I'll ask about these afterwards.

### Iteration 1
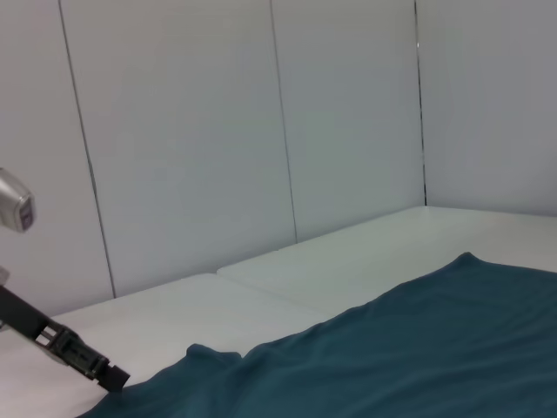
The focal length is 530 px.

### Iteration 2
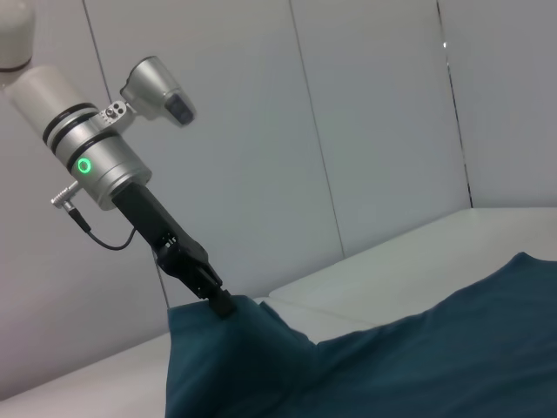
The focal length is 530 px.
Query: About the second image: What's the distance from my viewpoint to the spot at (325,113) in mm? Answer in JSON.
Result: {"answer_mm": 1095}
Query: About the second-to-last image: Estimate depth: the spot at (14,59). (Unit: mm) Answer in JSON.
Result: {"answer_mm": 800}
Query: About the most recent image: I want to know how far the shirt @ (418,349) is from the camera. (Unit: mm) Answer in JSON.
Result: {"answer_mm": 614}
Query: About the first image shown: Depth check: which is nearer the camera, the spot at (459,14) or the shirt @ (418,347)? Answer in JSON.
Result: {"answer": "shirt @ (418,347)"}
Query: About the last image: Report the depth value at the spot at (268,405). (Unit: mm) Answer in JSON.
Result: {"answer_mm": 559}
